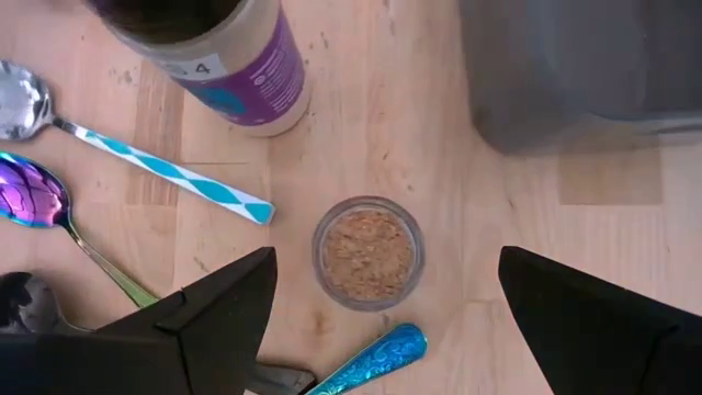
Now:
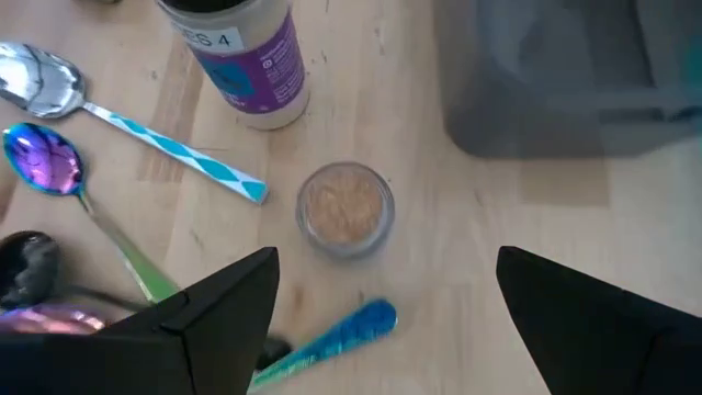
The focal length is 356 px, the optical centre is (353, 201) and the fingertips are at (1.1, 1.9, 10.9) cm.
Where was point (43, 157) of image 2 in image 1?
[21, 192]
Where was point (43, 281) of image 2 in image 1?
[42, 326]
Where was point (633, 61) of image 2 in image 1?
out of view
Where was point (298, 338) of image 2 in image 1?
[324, 367]
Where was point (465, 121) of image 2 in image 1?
[500, 121]
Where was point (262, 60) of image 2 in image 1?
[253, 78]
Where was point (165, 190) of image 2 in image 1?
[160, 214]
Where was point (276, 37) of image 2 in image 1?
[268, 50]
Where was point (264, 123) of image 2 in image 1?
[262, 131]
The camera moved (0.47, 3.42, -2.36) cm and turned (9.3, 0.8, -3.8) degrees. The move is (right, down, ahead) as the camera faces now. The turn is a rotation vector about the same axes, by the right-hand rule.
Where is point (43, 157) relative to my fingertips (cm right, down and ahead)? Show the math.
Match in image 1: (21, 192)
Lens distortion: small
With the camera's turn undone = (21, 192) rotated by (-9.3, -0.8, 3.8) degrees = (10, 228)
Shift in y = 228 - 157 = 71 px
Pixels from centre = 228 - 201 = 27 px
Depth = (focal length * move down - pixels from centre * move ahead) / shift = (356 * 3.42 - 27 * (-2.36)) / 71 = (1217.52 - (-63.72)) / 71 = 1281.24 / 71 = 18.0 cm
Right of the camera ≈ -15.9 cm
Down from the camera ≈ -2.2 cm
Offset = (right, down, depth) - fingertips = (-15.9, -2.2, 18.0) - (1.1, 1.9, 10.9) = (-17.0, -4.1, 7.1) cm
Between the fingers? no
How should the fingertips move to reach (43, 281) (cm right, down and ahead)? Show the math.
Match in image 1: (42, 326)
Lens distortion: small
With the camera's turn undone = (42, 326) rotated by (-9.3, -0.8, 3.8) degrees = (0, 374)
Shift in y = 374 - 281 = 93 px
Pixels from centre = 374 - 201 = 173 px
Depth = (focal length * move down - pixels from centre * move ahead) / shift = (356 * 3.42 - 173 * (-2.36)) / 93 = (1217.52 - (-408.28)) / 93 = 1625.8 / 93 = 17.5 cm
Right of the camera ≈ -15.5 cm
Down from the camera ≈ 4.0 cm
Offset = (right, down, depth) - fingertips = (-15.5, 4.0, 17.5) - (1.1, 1.9, 10.9) = (-16.6, 2.1, 6.6) cm
Between the fingers? no
